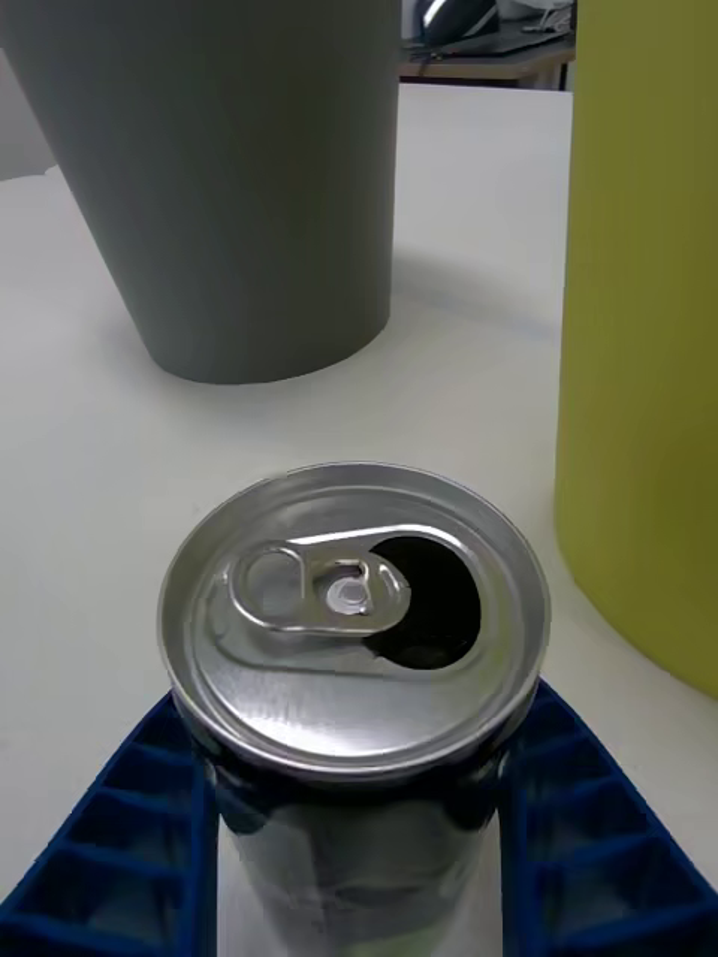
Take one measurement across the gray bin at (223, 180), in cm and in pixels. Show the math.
Real span ≈ 15.9 cm
Edges: (72, 192), (394, 192)
Span in the image = 394 − 72 = 322 px
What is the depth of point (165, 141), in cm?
23.7
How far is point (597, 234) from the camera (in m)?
0.14
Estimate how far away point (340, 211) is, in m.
0.28
